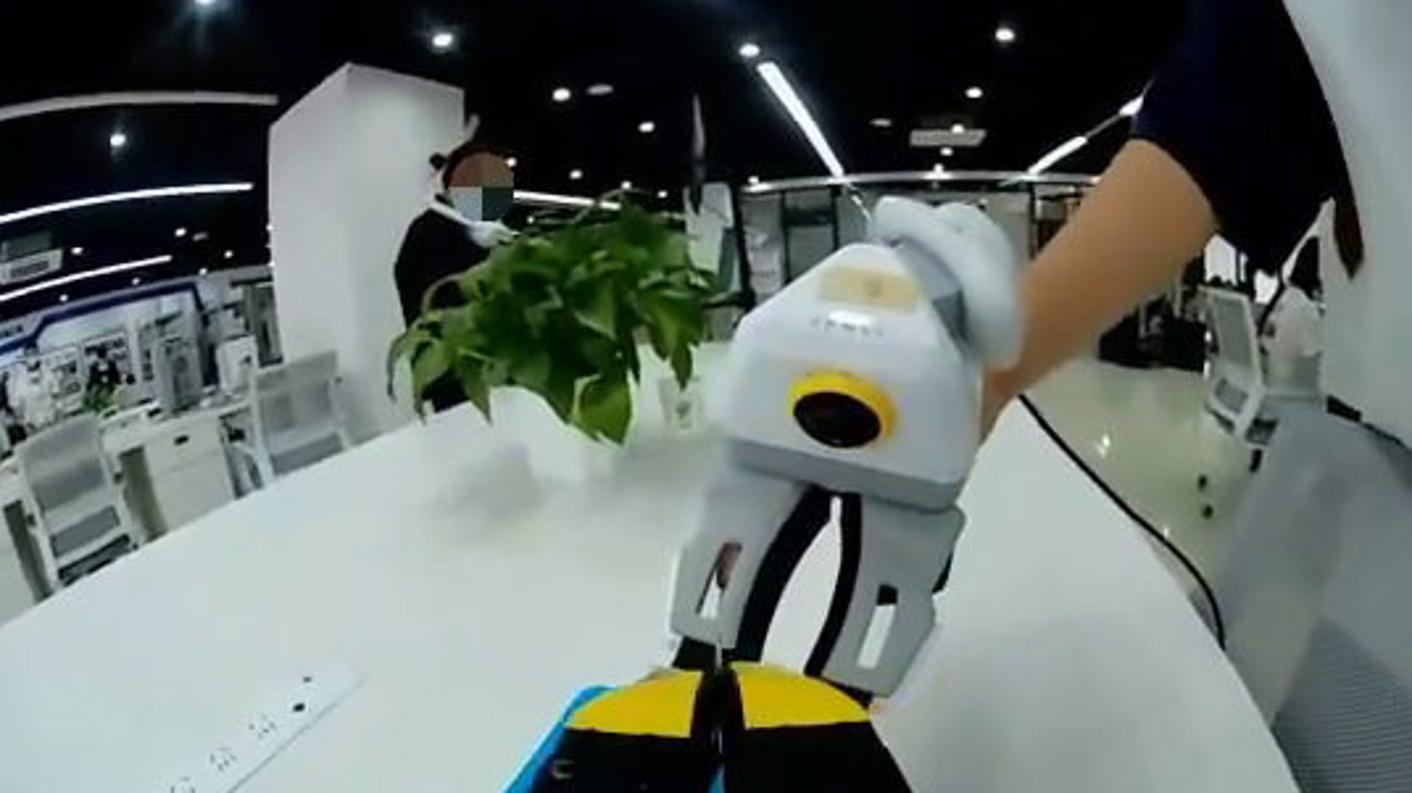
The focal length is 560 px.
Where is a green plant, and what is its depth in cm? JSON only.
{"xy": [551, 322], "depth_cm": 55.8}
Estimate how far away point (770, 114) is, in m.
4.747
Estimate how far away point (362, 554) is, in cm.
48.9
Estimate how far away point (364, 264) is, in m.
2.559
